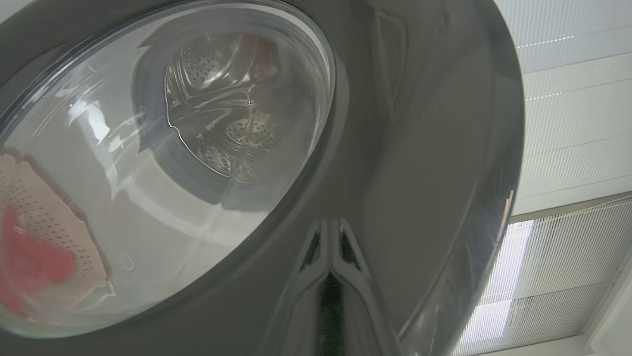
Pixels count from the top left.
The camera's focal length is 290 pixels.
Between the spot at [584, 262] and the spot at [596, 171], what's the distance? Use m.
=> 0.80
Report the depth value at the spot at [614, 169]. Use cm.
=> 145
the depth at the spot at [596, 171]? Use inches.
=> 58
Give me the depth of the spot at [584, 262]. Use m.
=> 1.86
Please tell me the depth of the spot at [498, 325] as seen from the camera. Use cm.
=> 228
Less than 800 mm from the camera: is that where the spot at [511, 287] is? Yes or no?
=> no
